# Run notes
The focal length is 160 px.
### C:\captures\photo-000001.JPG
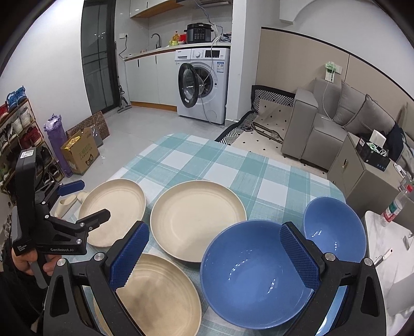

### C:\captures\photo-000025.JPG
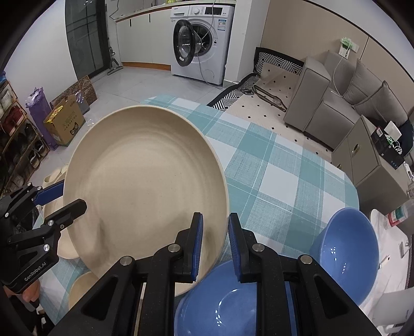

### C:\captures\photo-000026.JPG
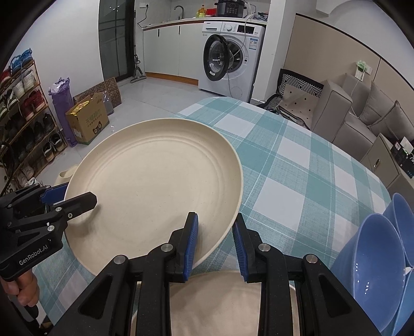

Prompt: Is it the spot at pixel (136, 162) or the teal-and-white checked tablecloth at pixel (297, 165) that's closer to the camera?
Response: The spot at pixel (136, 162)

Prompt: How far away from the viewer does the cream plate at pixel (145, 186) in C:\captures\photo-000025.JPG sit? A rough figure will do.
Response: 15 centimeters

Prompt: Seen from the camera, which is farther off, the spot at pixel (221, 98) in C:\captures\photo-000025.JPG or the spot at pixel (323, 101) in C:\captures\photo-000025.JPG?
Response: The spot at pixel (221, 98) in C:\captures\photo-000025.JPG

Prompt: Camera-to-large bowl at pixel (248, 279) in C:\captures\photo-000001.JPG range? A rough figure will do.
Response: 23 centimeters

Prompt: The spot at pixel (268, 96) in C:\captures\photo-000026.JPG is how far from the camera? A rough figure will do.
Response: 141 centimeters

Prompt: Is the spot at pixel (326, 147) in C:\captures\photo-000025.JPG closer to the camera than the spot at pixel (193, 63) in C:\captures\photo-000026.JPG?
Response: Yes

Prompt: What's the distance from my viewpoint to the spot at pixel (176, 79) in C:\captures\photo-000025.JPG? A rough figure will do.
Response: 142 centimeters

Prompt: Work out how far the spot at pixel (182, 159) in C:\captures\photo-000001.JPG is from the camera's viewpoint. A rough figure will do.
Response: 48 centimeters

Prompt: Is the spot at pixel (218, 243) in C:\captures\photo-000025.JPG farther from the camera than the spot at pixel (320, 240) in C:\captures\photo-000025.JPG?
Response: No

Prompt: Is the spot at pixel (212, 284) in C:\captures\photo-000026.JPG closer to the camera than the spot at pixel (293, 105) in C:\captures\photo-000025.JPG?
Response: Yes

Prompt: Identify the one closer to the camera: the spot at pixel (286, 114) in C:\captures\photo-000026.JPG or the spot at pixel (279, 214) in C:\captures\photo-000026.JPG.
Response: The spot at pixel (279, 214) in C:\captures\photo-000026.JPG

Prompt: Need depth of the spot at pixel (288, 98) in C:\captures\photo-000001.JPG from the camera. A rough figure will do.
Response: 155 centimeters

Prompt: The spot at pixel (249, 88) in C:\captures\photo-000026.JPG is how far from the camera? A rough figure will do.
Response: 131 centimeters

